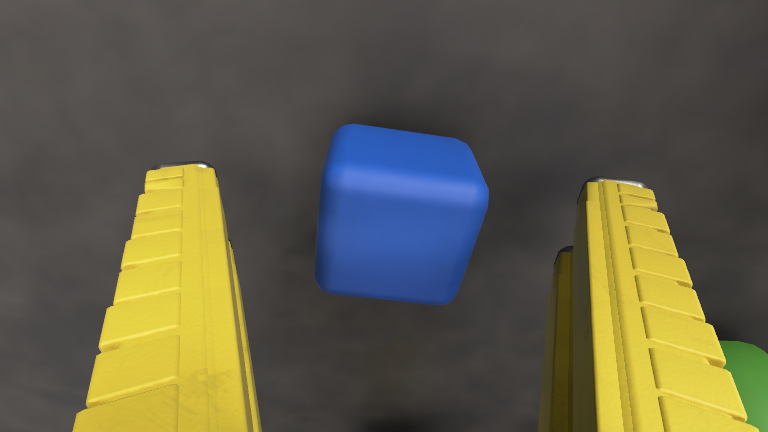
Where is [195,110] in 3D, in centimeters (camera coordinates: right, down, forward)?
(-8.1, -4.6, 17.2)

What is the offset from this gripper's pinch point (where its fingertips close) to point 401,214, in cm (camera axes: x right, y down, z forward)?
(0.0, -0.2, -2.3)

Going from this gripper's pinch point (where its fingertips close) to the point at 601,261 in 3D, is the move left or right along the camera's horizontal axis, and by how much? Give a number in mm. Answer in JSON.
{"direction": "right", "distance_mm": 48}

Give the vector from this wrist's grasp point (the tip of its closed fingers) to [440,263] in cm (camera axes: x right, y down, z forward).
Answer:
(1.4, 1.5, -1.2)

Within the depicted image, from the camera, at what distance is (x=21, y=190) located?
19.4cm

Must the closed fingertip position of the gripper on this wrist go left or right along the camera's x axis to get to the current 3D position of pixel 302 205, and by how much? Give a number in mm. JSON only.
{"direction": "left", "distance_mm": 46}

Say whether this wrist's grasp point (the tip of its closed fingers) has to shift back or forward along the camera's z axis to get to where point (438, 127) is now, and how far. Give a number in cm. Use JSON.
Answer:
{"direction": "forward", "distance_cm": 2.9}

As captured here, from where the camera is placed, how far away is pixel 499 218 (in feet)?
0.667

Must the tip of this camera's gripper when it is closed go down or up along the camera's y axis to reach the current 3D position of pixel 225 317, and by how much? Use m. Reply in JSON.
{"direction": "down", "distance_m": 0.018}

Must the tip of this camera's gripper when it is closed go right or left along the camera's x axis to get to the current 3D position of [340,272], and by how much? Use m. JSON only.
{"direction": "left", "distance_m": 0.020}

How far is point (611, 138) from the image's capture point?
0.587 feet

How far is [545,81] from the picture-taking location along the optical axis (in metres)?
0.165

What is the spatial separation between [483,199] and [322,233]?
5.3cm

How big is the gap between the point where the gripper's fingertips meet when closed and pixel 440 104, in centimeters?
5.8

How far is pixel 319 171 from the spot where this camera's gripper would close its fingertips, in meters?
0.059

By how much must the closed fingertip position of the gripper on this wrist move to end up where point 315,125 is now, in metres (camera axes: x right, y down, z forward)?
(-0.035, -0.041, 0.029)

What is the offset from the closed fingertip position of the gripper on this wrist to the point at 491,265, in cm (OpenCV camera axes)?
(5.5, 2.6, 7.4)

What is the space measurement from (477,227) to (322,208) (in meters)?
0.050

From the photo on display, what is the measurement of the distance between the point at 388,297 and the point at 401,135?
0.194 feet

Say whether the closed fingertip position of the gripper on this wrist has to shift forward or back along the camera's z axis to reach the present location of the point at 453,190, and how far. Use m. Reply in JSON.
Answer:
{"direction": "back", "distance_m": 0.025}
